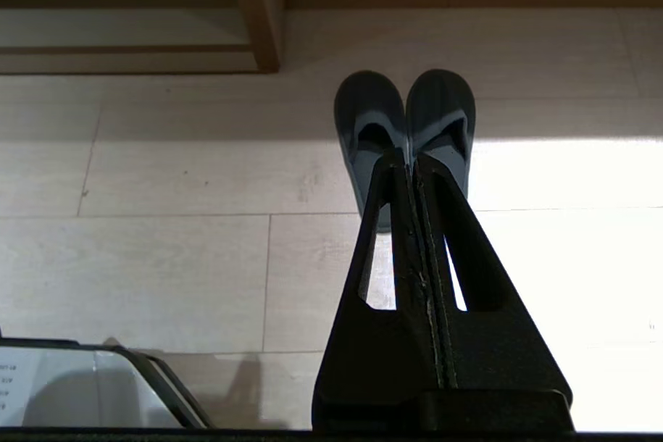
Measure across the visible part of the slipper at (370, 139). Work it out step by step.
Actual size ~ 10.5 cm
Endpoints: (341, 147), (405, 131)
Apparent size = sqrt((405 - 341)**2 + (147 - 131)**2) = 66 px
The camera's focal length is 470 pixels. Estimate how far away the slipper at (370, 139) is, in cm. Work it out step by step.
Depth = focal length * actual size / apparent size = 470 * 10.5 / 66 = 74.8 cm
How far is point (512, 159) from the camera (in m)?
0.76
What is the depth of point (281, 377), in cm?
63.1
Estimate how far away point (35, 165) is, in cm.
73.7
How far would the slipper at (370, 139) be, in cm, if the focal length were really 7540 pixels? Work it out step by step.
Depth = focal length * actual size / apparent size = 7540 * 10.5 / 66 = 1199.5 cm
